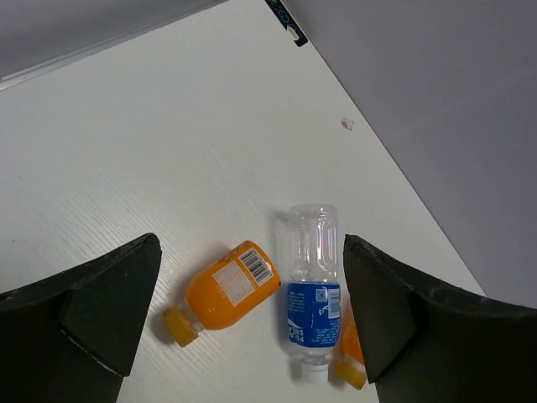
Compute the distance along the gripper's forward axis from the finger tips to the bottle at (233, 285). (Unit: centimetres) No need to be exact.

6

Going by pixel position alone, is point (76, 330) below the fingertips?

Yes.

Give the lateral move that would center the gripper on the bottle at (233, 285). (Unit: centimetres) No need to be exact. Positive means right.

-2

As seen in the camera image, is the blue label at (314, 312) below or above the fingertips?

Below.

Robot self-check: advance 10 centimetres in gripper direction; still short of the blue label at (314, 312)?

No.

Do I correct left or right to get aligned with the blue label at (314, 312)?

right

